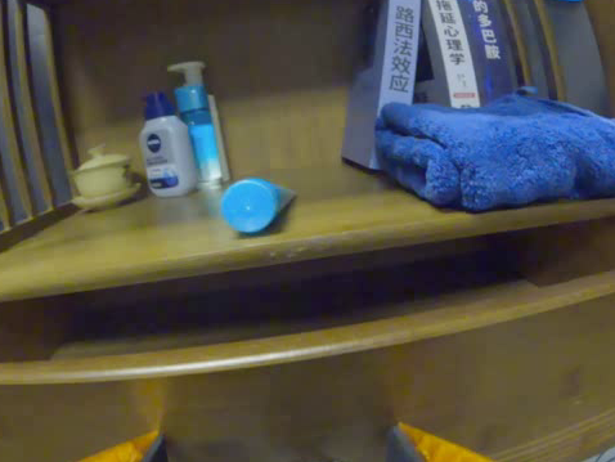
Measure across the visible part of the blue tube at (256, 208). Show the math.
Actual size ≈ 3.7 cm
Edge pixels: (223, 194), (282, 220)
Apparent size = sqrt((282 - 223)^2 + (220 - 194)^2) = 64 px
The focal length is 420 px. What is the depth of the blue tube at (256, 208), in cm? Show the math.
Distance = focal length * actual size / apparent size = 420 * 3.7 / 64 = 24.3 cm
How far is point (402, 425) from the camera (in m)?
0.137
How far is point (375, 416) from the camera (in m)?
0.138
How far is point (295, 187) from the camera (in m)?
0.384
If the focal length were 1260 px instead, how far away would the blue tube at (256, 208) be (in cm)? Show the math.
Distance = focal length * actual size / apparent size = 1260 * 3.7 / 64 = 72.8 cm
